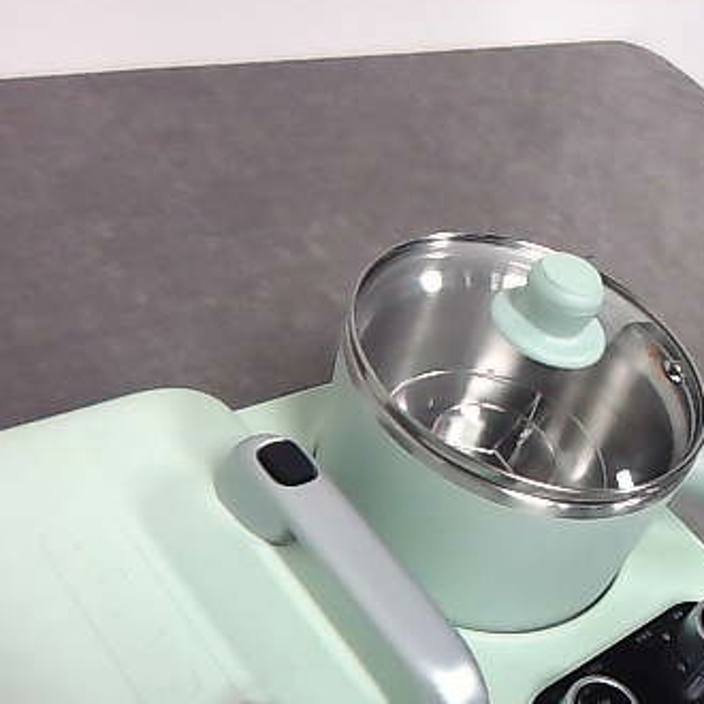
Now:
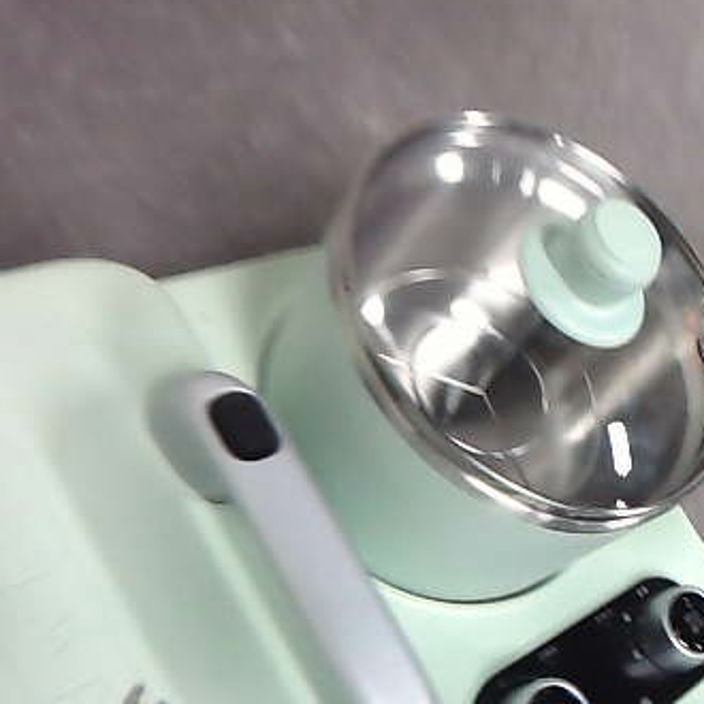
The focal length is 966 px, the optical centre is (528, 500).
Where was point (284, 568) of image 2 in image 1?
[331, 562]
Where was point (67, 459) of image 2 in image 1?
[155, 524]
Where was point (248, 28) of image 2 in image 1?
[284, 248]
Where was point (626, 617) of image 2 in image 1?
[665, 637]
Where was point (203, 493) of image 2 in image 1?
[270, 540]
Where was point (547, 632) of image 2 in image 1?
[592, 651]
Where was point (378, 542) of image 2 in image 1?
[422, 576]
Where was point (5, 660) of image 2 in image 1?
[114, 671]
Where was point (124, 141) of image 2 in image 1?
[192, 337]
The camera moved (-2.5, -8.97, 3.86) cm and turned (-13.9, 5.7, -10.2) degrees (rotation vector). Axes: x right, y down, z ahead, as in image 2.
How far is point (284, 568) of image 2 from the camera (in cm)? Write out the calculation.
Match in image 1: (331, 562)
Lens distortion: small
Without the rotation = (331, 562) rotated by (13.9, -5.7, 10.2) degrees = (237, 278)
Disparity in y = 278 - 568 = -290 px
Pixels from centre = 278 - 500 = -222 px
Depth = (focal length * move down - pixels from centre * move ahead) / disparity = (966 * (-8.97) - (-222) * 3.86) / (-290) = (-8665.02 - (-856.92)) / (-290) = -7808.1 / (-290) = 26.9 cm
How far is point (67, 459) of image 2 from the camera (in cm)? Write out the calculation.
Match in image 1: (155, 524)
Lens distortion: small
Without the rotation = (155, 524) rotated by (13.9, -5.7, 10.2) degrees = (49, 201)
Disparity in y = 201 - 459 = -258 px
Pixels from centre = 201 - 500 = -299 px
Depth = (focal length * move down - pixels from centre * move ahead) / disparity = (966 * (-8.97) - (-299) * 3.86) / (-258) = (-8665.02 - (-1154.14)) / (-258) = -7510.88 / (-258) = 29.1 cm
